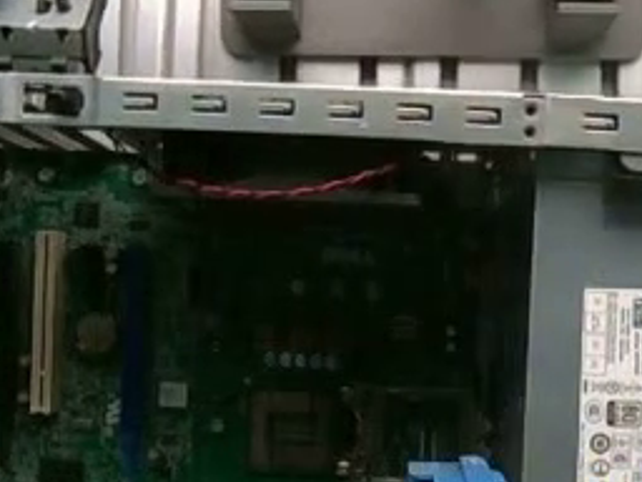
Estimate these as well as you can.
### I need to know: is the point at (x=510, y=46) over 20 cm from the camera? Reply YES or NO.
YES

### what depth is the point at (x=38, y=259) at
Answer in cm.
47.6 cm from the camera.

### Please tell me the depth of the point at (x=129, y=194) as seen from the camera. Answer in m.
Estimated at 0.487 m.

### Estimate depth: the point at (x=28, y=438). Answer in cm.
48.2 cm or so.

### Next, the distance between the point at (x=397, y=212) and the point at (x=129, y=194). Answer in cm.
Around 12.8 cm, point to point.

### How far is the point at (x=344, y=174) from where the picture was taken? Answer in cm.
The camera is 33.4 cm from the point at (x=344, y=174).

